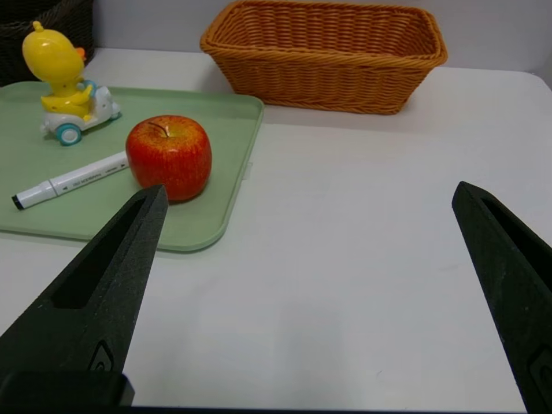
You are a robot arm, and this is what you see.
Q: In this image, is the apple @ <169, 155> narrower than 3 centimetres?
A: No
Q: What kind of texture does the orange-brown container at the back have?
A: It has a woven, wicker-like texture.
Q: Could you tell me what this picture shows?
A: A gripper's two dark jaws reach over a white table holding a green tray with an apple, a marker and a yellow duck toy on it, with a woven basket behind.
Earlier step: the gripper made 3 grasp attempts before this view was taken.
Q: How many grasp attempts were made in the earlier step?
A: The gripper made 3 grasp attempts.
